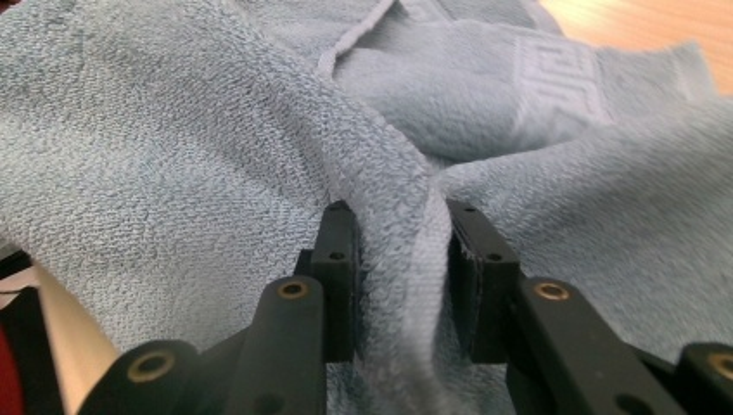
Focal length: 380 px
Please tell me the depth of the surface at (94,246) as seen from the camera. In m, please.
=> Depth: 0.110 metres.
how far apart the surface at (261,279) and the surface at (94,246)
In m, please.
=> They're about 0.049 metres apart.
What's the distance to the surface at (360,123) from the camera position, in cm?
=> Around 11.1 centimetres.
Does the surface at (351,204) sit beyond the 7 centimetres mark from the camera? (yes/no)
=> yes
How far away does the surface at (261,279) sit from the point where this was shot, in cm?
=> Looks like 11.6 centimetres.
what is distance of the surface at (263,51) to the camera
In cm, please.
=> 12.7 centimetres or so.
